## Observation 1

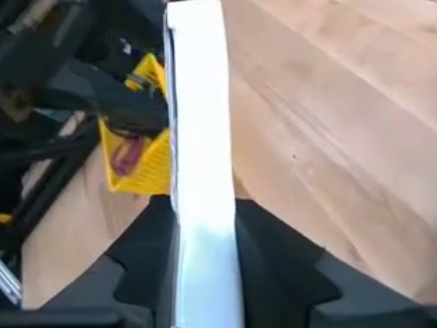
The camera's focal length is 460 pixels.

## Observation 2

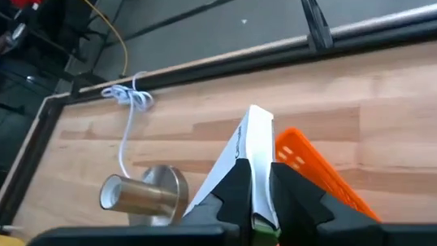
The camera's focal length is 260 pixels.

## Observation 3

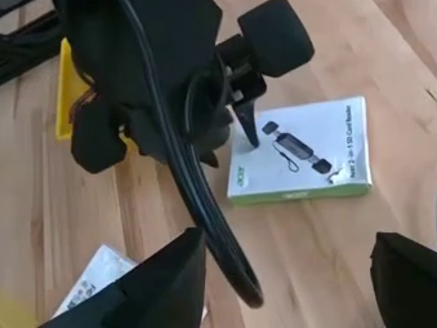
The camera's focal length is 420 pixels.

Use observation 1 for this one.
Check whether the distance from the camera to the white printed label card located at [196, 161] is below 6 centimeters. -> no
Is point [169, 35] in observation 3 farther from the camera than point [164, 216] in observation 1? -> yes
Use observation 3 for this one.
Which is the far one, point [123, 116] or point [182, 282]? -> point [123, 116]
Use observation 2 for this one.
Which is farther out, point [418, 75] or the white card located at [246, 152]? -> point [418, 75]
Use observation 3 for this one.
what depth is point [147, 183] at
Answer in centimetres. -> 41.6 centimeters
